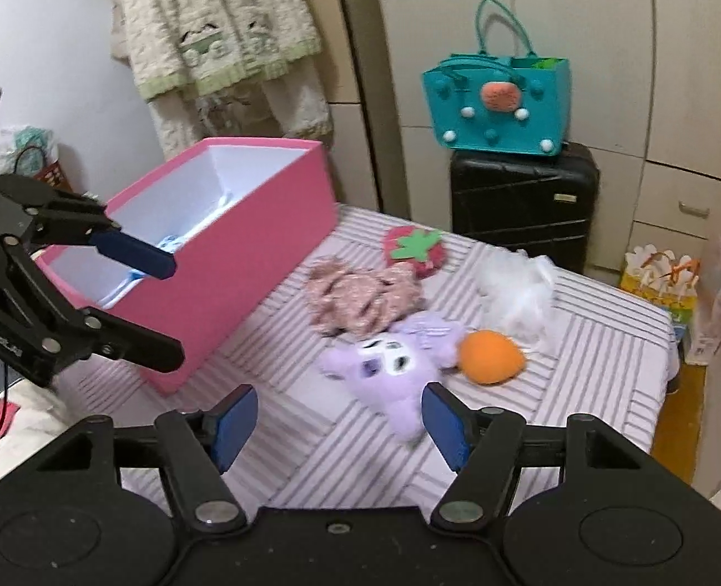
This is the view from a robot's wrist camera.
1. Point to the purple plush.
(394, 364)
